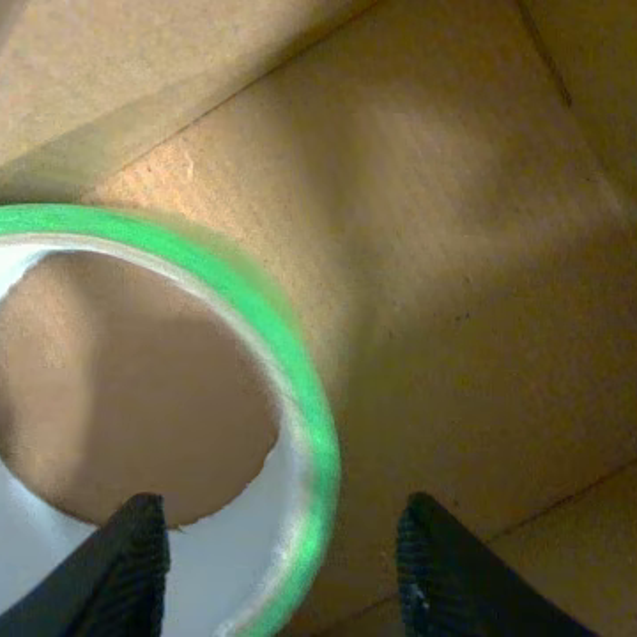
With depth held fixed, what translation aligns the gripper with the green-edged tape roll at (34, 220)? Report lengths in centimetres.
Left by 4.5 cm, then up by 4.4 cm.
Looking down the gripper's axis, how far ahead of the tips is the green-edged tape roll at (34, 220)? Report lengths in centimetres.
2.7 cm.
